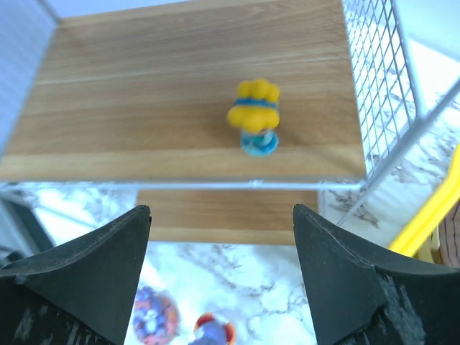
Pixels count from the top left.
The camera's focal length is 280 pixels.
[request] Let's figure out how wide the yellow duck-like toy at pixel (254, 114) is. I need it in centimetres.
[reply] approx. 3.0 cm
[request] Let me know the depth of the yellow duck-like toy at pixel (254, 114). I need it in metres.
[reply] approx. 0.160 m
